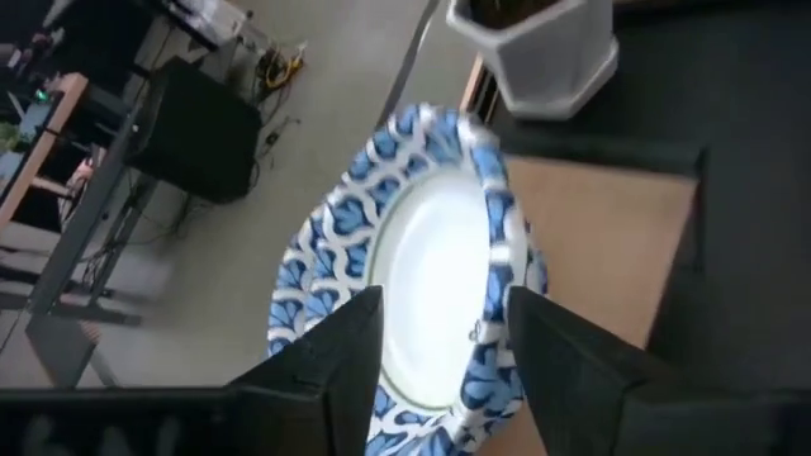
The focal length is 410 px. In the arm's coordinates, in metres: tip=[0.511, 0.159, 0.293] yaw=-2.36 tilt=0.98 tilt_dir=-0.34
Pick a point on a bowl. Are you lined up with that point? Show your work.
Bowl: pixel (425, 259)
Where the gripper would land if lowered straight down: (622, 403)
Error right in the image ≈ -0.072 m
Error up in the image ≈ 0.075 m
Image right, in the arm's axes = (cos(yaw), sin(yaw)) = (cos(-2.36), sin(-2.36)) = (-0.710, -0.704)
Image up, in the arm's axes = (-sin(yaw), cos(yaw)) = (0.704, -0.710)
Move = error right × image right + error up × image up = -0.072 × (-0.710, -0.704) + 0.075 × (0.704, -0.710) = (0.104, -0.003) m
Target = tip + move = (0.511, 0.159) + (0.104, -0.003) = (0.615, 0.156) m
Length of the move = √(0.104² + (-0.003)²) = 0.104 m
Lined up (within 0.02 m)? 0.104 ≥ 0.02, so no
